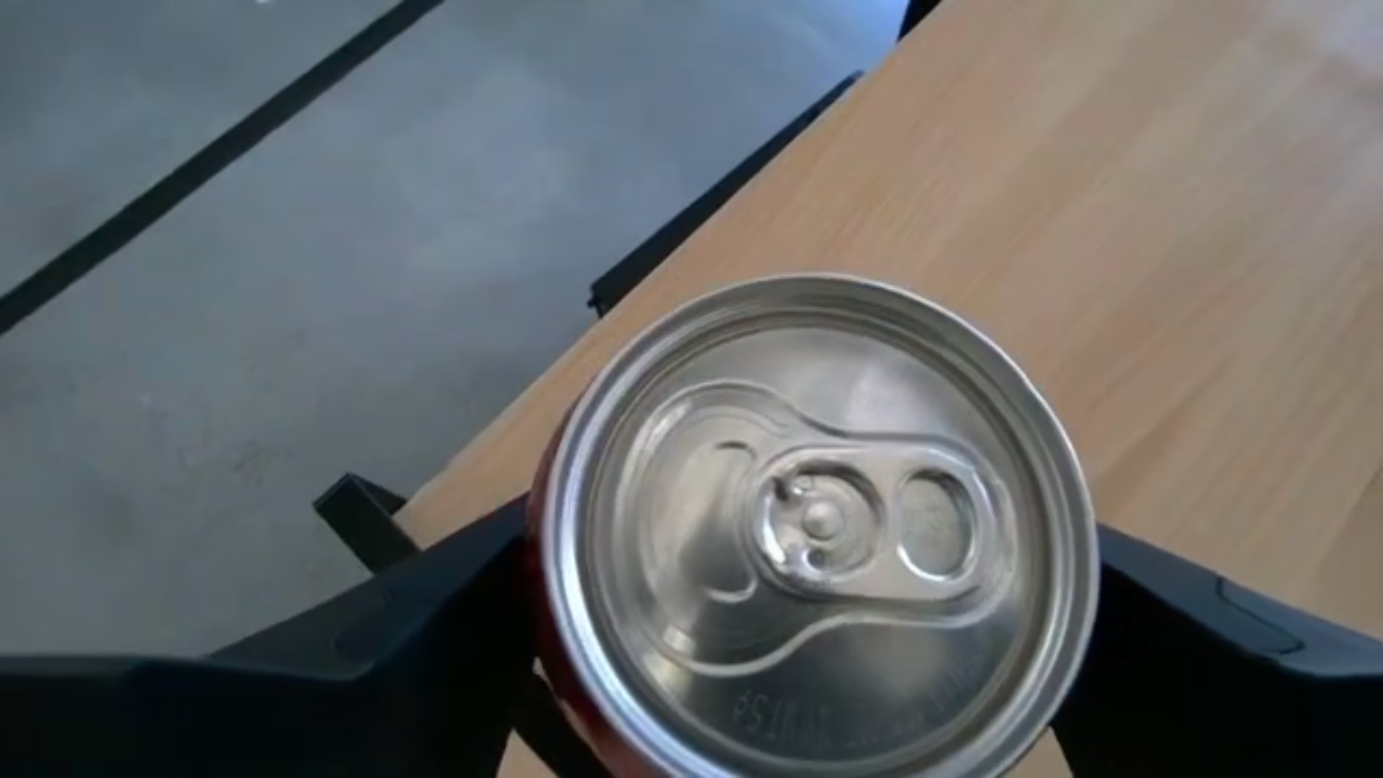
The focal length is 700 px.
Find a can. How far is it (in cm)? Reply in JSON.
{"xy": [813, 515], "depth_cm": 7.5}
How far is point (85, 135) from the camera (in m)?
1.391
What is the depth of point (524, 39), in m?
1.477
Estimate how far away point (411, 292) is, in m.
1.277
